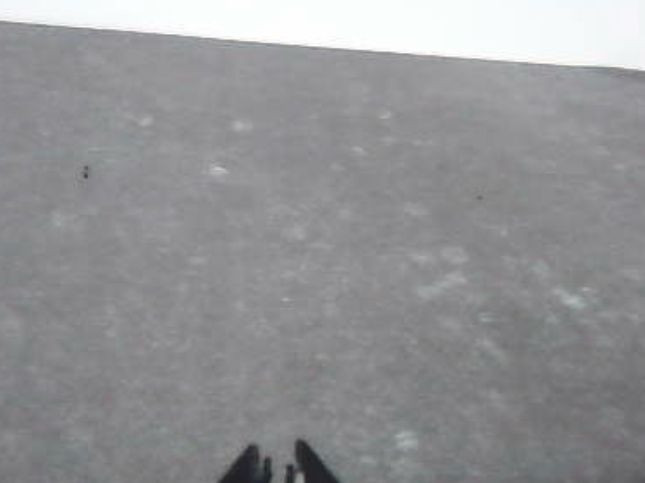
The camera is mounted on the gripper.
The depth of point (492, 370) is 34.5 centimetres.
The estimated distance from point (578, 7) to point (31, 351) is 63.0 centimetres.
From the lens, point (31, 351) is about 31.1 centimetres away.
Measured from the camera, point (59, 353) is 31.3 centimetres away.
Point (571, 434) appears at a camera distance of 31.6 centimetres.
